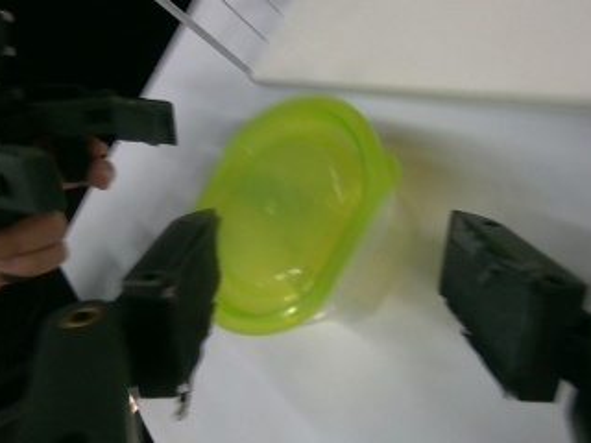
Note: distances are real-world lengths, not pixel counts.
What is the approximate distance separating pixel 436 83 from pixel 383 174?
0.086 metres

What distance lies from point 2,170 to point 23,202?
13mm

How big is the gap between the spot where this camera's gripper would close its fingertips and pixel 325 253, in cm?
3.2

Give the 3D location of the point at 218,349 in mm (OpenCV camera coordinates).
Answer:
(-47, 79, 245)

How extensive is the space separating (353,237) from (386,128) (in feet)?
0.365

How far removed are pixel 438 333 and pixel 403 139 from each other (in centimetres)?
10.0

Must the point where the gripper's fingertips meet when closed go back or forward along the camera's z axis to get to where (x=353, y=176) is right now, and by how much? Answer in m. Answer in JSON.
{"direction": "forward", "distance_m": 0.035}

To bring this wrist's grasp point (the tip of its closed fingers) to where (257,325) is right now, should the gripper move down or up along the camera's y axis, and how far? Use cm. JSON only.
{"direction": "down", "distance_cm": 2.9}

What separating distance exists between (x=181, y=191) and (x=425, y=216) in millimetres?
224

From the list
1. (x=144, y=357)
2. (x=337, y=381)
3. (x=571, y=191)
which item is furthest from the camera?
(x=337, y=381)

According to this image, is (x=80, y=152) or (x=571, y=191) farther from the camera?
(x=80, y=152)

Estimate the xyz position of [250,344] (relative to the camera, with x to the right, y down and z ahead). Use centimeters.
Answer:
(-2.6, 7.1, 23.0)

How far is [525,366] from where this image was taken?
7.3 centimetres

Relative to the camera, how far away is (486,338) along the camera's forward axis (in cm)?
8.4

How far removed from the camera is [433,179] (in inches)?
7.53

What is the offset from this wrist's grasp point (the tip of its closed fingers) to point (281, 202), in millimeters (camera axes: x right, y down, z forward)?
(-13, -17, 56)

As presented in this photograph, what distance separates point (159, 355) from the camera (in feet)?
0.240

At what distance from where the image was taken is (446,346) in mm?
161

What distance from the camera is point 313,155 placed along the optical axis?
0.543 ft

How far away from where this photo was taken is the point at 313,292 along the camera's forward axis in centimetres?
13.3

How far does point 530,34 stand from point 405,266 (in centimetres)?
11.2

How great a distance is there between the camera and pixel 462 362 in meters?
0.155

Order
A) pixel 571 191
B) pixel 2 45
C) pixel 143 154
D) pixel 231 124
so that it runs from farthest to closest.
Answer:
pixel 143 154, pixel 231 124, pixel 2 45, pixel 571 191

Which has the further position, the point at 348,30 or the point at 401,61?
the point at 348,30

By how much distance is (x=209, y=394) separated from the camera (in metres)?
0.237

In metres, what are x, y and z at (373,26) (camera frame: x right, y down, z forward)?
(0.046, -0.115, 0.236)

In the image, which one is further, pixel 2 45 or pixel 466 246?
pixel 2 45
